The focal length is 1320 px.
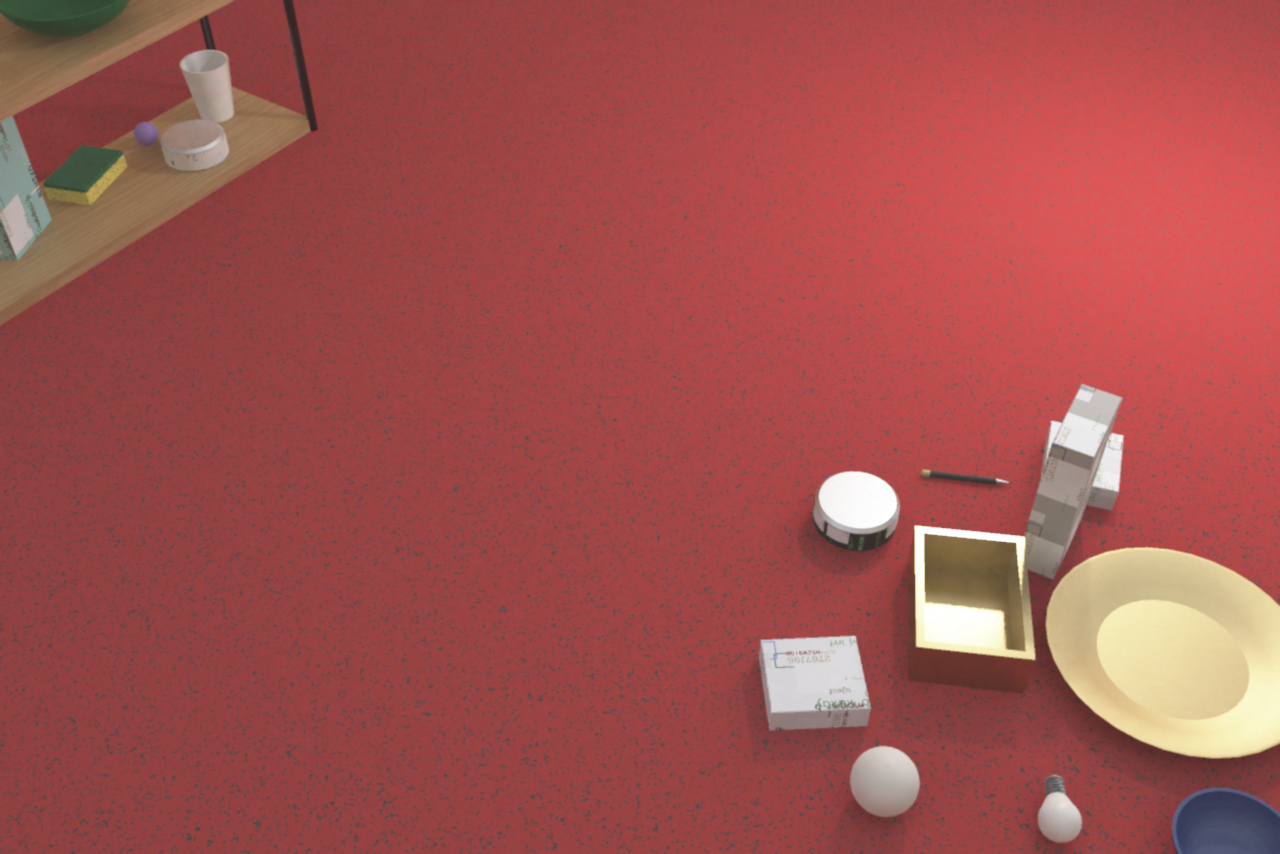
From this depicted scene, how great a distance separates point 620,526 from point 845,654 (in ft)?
0.904

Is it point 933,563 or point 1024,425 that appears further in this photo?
point 1024,425

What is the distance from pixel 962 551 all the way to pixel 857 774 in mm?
285

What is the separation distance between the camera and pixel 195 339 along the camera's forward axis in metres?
1.562

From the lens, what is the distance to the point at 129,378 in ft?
4.961

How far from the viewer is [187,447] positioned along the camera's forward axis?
143.1cm

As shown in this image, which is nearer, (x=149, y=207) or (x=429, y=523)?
(x=429, y=523)

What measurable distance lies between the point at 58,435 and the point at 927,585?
94.1cm

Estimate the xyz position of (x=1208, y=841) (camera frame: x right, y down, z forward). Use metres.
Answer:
(0.469, 0.342, 1.089)

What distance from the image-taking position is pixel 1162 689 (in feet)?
3.925

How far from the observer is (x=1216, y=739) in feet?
3.763

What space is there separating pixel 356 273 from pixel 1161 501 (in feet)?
3.206

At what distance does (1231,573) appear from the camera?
4.167 feet

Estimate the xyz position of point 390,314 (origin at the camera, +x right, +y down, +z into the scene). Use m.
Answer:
(-0.301, -0.136, 1.594)

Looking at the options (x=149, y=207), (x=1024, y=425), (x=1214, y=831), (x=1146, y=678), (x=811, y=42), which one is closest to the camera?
(x=1214, y=831)

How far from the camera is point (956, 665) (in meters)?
1.184

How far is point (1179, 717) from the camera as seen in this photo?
117.5cm
